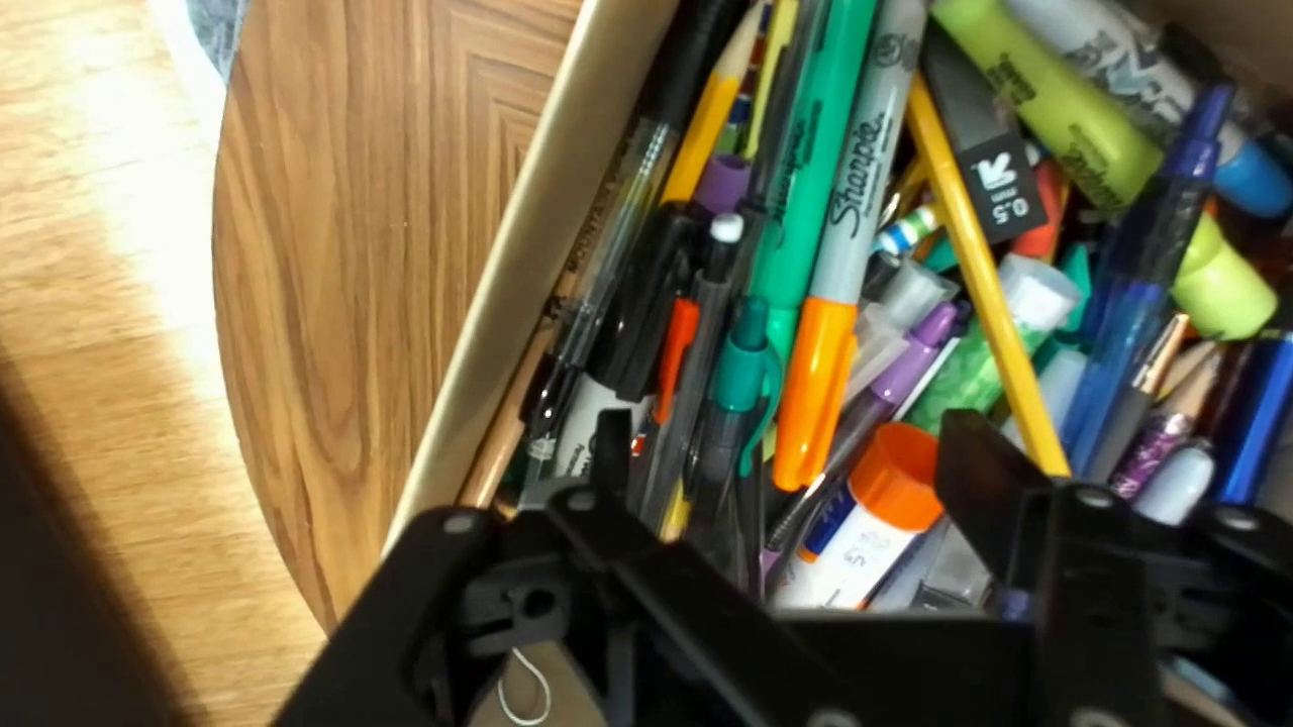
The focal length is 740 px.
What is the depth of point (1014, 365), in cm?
17.5
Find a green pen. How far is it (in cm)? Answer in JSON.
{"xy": [823, 97], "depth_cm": 16.7}
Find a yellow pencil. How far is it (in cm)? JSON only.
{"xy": [922, 117], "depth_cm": 18.2}
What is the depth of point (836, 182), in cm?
17.9
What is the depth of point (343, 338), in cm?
25.6
